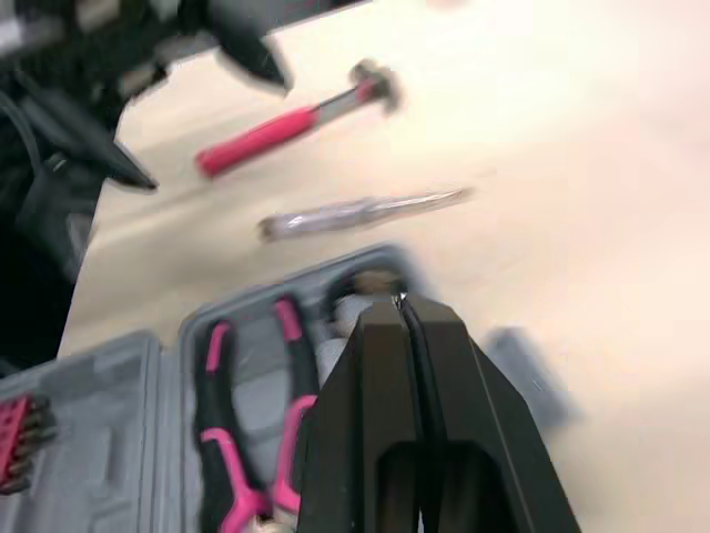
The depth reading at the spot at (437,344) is 7.1 cm.
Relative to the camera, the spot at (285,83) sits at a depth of 21.4 cm.
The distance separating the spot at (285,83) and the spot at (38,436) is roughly 20.6 cm.
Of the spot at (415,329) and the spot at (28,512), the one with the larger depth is the spot at (28,512).
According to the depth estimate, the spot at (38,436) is 20.4 cm from the camera.
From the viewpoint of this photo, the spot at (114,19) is 20.2 cm away.
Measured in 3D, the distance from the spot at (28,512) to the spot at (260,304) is 12.8 cm.
